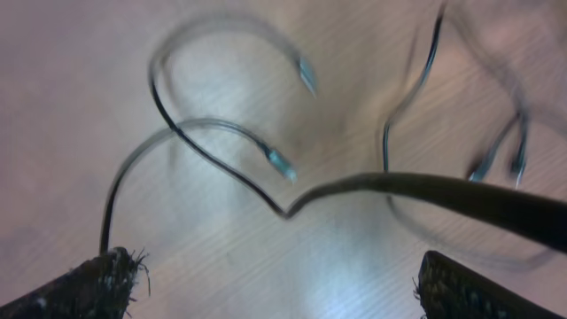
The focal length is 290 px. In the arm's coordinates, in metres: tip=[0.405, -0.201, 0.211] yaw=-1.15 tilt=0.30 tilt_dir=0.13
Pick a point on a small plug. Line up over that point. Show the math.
Small plug: pixel (280, 163)
Spot straight below the gripper: (264, 161)
Gap right in the picture ≈ 0.018 m
Gap up in the picture ≈ -0.002 m
Picture right, in the arm's axes = (cos(yaw), sin(yaw)) = (cos(-1.15), sin(-1.15)) = (0.408, -0.913)
Picture up, in the arm's axes = (-sin(yaw), cos(yaw)) = (0.913, 0.408)
Move = gap right * picture right + gap up * picture up = 0.018 * (0.408, -0.913) + (-0.002) * (0.913, 0.408) = (0.006, -0.017) m
New position = tip + move = (0.405, -0.201) + (0.006, -0.017) = (0.411, -0.218) m
Length of the move = sqrt(0.006^2 + (-0.017)^2) = 0.018 m
Lined up already (within 0.02 m)? 0.018 < 0.02, so yes
